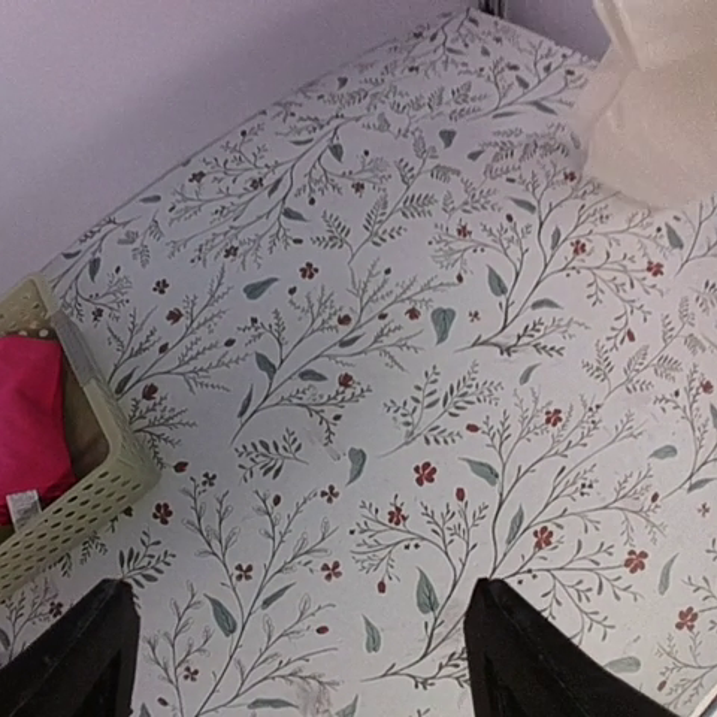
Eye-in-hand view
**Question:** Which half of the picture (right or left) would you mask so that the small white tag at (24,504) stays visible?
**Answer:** right

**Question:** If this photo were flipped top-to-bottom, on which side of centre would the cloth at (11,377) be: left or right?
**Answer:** left

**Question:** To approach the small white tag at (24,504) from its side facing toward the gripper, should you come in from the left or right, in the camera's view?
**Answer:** right

